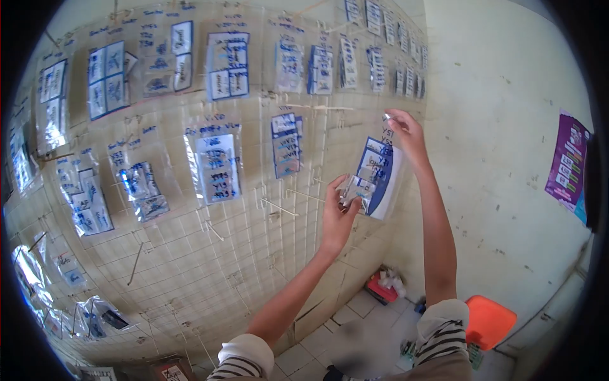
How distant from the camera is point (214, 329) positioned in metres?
0.578

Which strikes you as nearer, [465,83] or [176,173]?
[176,173]

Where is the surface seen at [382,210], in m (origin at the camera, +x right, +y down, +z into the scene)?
(0.154, 0.052, 0.352)

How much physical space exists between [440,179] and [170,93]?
163.2cm

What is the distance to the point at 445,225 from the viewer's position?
0.861 ft

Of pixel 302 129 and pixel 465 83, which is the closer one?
pixel 302 129

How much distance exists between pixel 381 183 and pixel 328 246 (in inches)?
6.01

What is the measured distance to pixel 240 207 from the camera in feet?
1.620

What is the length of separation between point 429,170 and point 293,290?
1.018 feet

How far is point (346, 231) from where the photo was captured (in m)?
0.312

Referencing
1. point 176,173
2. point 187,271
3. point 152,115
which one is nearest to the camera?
point 152,115

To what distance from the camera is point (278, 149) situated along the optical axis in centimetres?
48.3

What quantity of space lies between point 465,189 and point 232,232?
5.126ft

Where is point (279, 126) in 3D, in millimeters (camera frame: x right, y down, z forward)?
(-56, -139, 457)

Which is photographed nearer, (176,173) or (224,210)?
(176,173)

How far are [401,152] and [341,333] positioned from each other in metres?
1.720

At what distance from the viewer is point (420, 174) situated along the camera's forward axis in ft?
0.968

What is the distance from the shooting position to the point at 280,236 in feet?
2.152

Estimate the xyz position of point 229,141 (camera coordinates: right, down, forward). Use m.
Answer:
(-0.150, -0.086, 0.374)

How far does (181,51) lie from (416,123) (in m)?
0.455

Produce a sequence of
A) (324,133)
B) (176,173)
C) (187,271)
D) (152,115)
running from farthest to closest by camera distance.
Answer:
(324,133) > (187,271) > (176,173) > (152,115)

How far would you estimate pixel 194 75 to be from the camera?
0.953 feet

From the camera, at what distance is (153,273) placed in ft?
1.157
